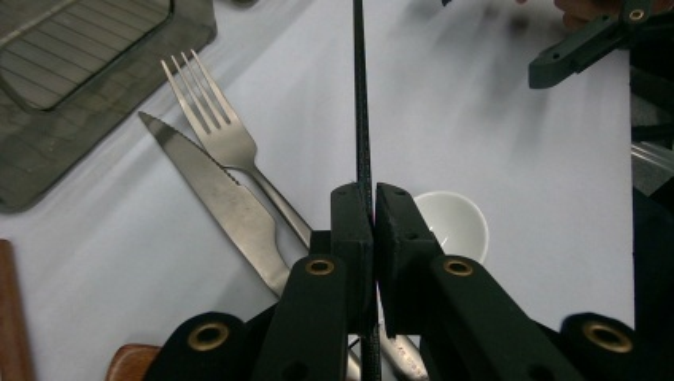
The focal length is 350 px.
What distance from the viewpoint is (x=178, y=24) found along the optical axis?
0.591 ft

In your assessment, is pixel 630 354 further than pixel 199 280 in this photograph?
No

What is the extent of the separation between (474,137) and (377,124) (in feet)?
0.196

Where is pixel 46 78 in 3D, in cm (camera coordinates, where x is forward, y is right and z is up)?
(18.4, -15.6, 6.0)

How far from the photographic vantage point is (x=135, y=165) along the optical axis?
167 millimetres

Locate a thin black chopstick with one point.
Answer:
[361,119]

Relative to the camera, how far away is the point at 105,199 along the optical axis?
0.157m

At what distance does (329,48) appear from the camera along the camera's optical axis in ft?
0.744

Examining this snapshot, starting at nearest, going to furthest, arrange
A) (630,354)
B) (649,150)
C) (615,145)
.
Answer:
(630,354), (615,145), (649,150)

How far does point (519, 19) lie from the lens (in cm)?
27.2

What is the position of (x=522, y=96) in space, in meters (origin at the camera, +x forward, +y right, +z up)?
(0.230, 0.124, 0.063)

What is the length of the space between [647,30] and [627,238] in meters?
0.106

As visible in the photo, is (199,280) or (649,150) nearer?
(199,280)

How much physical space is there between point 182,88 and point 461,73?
0.582 ft

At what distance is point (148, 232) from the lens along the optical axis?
15.2 centimetres

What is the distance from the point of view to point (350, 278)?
79 millimetres

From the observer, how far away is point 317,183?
0.579 feet

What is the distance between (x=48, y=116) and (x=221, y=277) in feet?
0.312
